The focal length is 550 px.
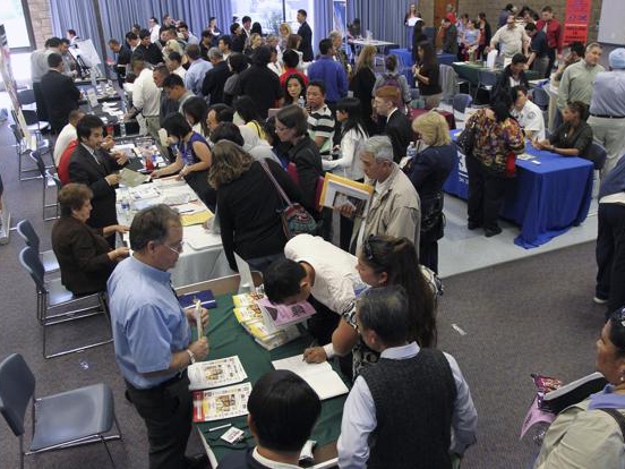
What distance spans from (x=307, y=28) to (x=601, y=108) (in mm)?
7585

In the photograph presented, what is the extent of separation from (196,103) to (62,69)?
4601mm

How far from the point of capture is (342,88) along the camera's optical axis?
688 cm

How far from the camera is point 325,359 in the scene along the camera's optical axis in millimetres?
2327

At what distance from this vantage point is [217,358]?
8.05 ft

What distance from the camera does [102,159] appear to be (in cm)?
440

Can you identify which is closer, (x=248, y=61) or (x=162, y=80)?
(x=162, y=80)

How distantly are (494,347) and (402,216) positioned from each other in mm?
1212

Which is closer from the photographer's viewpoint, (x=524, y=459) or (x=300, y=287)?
(x=300, y=287)

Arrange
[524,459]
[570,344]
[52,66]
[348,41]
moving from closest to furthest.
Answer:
[524,459], [570,344], [52,66], [348,41]

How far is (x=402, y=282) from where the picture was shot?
2065 millimetres

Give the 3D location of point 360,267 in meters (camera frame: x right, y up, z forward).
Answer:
(0.19, -0.13, 2.14)

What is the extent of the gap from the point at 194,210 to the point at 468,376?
7.32 ft

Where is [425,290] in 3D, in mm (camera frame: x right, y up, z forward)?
(431, -214, 2092)

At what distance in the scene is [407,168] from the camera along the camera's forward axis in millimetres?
4000

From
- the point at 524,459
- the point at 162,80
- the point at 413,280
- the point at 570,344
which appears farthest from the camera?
the point at 162,80

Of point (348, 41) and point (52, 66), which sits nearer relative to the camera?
point (52, 66)

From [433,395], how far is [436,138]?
2.52 meters

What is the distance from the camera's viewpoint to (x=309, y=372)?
2.27m

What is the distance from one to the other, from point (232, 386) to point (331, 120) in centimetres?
291

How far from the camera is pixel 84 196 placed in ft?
11.1

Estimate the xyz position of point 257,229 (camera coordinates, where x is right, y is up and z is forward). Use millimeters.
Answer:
(-318, 30, 3206)

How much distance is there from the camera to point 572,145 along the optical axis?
5142mm
